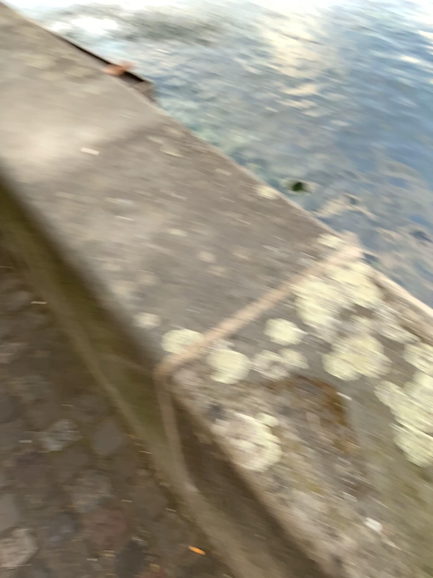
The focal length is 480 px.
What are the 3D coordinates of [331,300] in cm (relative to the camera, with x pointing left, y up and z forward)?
(-19, -2, 81)

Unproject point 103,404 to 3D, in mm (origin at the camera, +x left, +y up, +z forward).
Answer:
(342, -350, 1452)

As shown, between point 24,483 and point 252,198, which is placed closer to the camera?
point 252,198

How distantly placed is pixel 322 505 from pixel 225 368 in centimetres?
23

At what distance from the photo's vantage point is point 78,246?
3.00 ft

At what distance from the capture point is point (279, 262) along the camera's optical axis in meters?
0.87

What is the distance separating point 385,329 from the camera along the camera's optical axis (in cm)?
76

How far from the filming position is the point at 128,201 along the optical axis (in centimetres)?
101

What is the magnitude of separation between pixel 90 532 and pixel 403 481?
2.97 feet

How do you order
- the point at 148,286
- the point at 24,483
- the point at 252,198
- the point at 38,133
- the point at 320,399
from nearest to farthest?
the point at 320,399, the point at 148,286, the point at 252,198, the point at 38,133, the point at 24,483

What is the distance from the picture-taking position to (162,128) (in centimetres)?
120

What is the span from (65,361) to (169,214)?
814mm

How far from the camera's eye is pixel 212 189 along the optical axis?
102cm

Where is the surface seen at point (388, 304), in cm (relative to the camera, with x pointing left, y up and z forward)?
(-28, -3, 80)

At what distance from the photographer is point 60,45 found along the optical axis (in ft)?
5.09

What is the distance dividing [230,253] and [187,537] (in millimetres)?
750

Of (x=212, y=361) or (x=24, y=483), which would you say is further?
(x=24, y=483)

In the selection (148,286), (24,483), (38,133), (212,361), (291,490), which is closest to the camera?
(291,490)

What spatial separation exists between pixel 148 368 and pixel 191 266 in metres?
0.21

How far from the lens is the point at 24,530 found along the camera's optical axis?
123 cm

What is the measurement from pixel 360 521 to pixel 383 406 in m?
0.16

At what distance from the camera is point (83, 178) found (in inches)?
42.0
